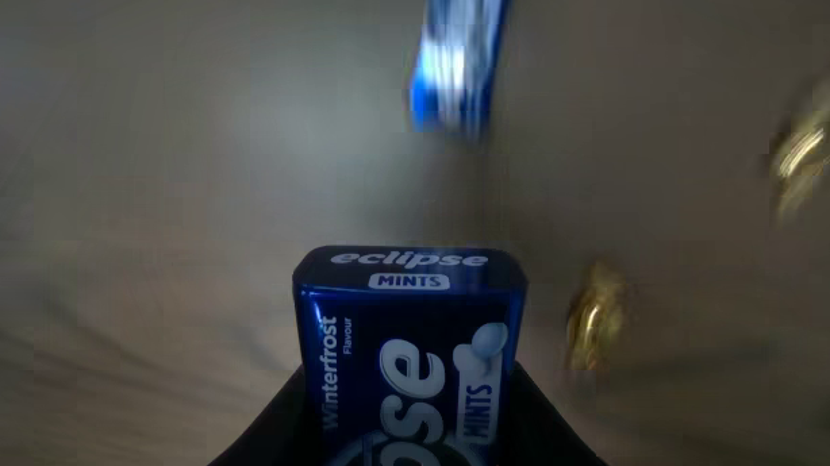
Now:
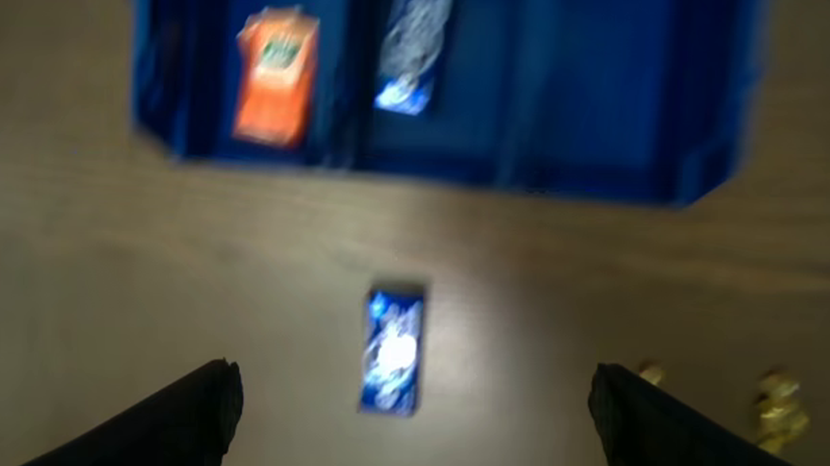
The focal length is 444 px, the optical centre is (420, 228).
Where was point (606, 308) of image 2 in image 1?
[739, 33]
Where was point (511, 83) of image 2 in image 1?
out of view
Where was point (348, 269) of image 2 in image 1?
out of view
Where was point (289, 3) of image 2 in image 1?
out of view
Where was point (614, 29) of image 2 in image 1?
out of view
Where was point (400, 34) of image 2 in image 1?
out of view
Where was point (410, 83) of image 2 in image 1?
out of view
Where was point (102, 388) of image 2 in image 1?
[54, 110]
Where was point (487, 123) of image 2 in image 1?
out of view
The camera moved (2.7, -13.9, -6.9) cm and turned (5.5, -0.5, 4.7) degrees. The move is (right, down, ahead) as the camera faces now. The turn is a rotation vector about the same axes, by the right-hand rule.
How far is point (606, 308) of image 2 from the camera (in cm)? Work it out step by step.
Match in image 1: (739, 33)
Lens distortion: small
With the camera's turn undone = (739, 33) rotated by (-5.5, 0.5, -4.7) degrees = (717, 57)
Shift in y = 57 - 308 = -251 px
Pixels from centre = 57 - 228 = -171 px
Depth = (focal length · move down - pixels from centre · move ahead) / shift = (444 · (-13.9) - (-171) · (-6.9)) / (-251) = (-6171.6 - 1179.9) / (-251) = -7351.5 / (-251) = 29.3 cm
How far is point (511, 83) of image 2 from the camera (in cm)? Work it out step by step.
Match in image 1: out of view, so can't triangulate
Estimated depth ≈ 27.7 cm
